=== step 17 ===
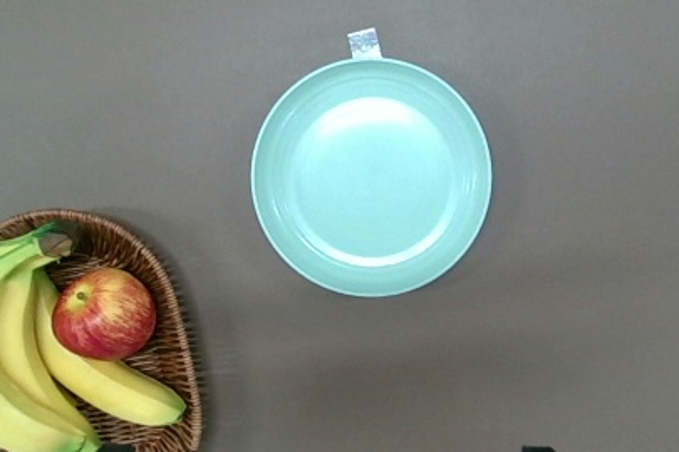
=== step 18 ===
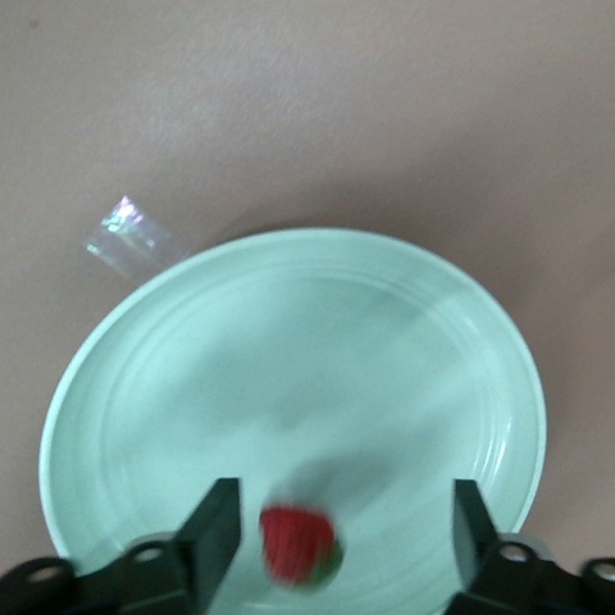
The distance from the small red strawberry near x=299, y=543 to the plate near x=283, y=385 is 6.2 cm.
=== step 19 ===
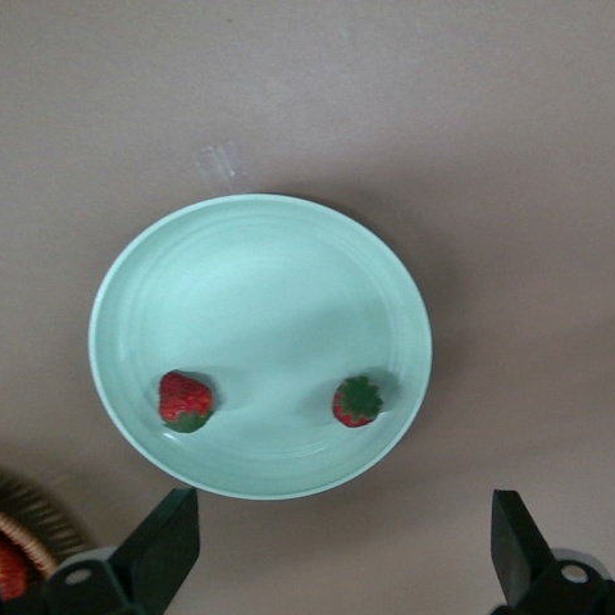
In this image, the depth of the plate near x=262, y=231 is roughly 28.6 cm.
